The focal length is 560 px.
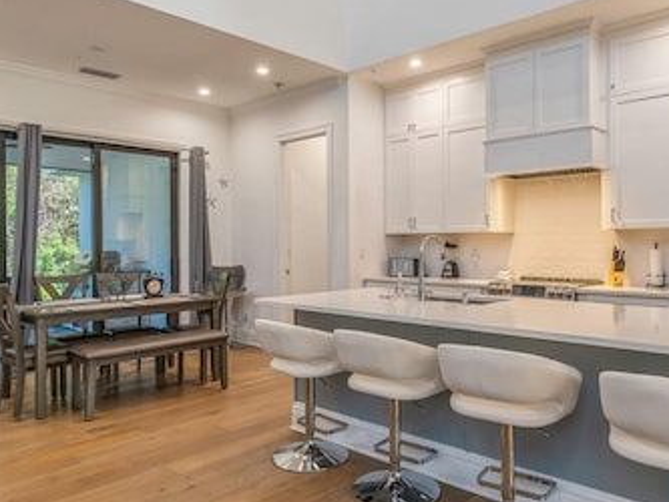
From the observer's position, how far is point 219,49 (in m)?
4.85

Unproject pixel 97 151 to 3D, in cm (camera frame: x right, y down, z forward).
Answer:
(-253, -108, 611)

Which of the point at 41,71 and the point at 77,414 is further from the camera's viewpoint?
the point at 41,71

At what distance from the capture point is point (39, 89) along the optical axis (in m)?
5.59

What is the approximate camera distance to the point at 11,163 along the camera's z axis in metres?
5.54

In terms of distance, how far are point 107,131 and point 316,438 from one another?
4225 mm

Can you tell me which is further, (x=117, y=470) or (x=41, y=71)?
(x=41, y=71)

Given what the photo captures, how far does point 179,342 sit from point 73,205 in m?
2.34

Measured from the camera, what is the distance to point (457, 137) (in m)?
5.24

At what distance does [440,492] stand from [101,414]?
8.67 feet

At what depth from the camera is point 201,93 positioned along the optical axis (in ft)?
20.8

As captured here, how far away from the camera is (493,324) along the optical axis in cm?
244

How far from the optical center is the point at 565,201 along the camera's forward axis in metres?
4.85

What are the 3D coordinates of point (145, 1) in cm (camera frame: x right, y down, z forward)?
(-133, -179, 396)

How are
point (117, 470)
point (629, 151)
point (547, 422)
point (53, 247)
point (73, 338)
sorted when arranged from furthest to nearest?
point (53, 247) > point (73, 338) > point (629, 151) > point (117, 470) > point (547, 422)

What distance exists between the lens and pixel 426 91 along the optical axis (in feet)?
18.0

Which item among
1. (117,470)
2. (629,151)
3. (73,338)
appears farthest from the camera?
(73,338)

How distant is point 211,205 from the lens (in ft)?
22.7

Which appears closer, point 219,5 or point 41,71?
point 219,5

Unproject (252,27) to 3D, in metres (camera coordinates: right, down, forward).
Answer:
(-0.67, -1.88, 4.61)

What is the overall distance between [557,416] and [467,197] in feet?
10.8

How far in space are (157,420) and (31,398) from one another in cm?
141

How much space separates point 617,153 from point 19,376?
471 centimetres
